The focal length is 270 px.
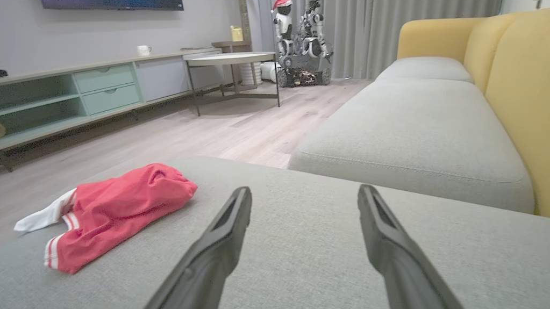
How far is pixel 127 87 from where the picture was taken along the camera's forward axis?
220.2 cm

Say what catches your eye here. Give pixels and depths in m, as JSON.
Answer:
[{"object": "garment", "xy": [118, 205], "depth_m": 0.372}, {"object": "round table", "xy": [231, 60], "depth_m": 2.194}, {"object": "low cabinet", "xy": [54, 98], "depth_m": 1.848}]

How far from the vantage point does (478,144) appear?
58.4cm

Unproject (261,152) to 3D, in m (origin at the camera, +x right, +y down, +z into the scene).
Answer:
(-0.075, -0.007, 1.554)

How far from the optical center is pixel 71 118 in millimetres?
1970

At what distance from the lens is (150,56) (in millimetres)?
2296

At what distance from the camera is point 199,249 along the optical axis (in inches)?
3.04

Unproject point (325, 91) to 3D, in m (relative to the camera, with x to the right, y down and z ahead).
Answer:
(0.566, -0.705, 2.997)

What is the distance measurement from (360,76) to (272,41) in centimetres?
143.5

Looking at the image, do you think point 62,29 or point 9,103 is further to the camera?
point 62,29

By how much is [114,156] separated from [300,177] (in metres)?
1.604

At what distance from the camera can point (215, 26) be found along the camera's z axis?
3355 mm

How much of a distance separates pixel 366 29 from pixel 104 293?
384.2cm

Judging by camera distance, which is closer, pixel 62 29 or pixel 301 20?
pixel 62 29

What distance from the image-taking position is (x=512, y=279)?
22.6 cm

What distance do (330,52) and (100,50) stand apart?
95.24 inches

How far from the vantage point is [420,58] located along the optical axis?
225.2cm

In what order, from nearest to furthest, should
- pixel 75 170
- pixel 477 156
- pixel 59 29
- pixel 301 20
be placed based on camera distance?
pixel 477 156 < pixel 75 170 < pixel 59 29 < pixel 301 20
